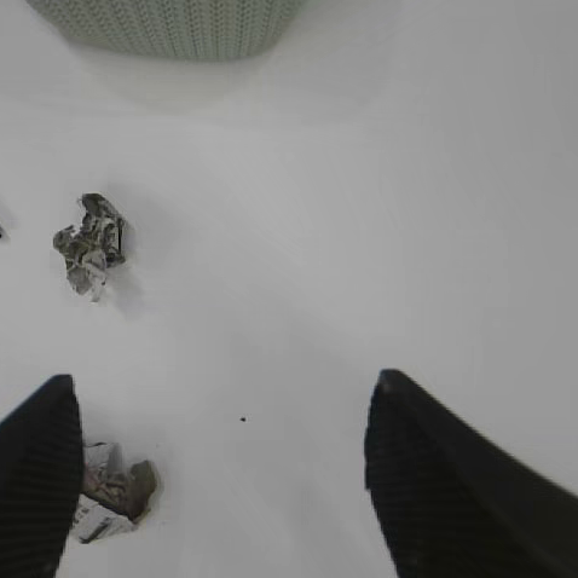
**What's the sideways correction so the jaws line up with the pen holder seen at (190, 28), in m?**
0.009 metres left

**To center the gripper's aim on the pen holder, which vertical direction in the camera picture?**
up

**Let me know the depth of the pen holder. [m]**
0.256 metres

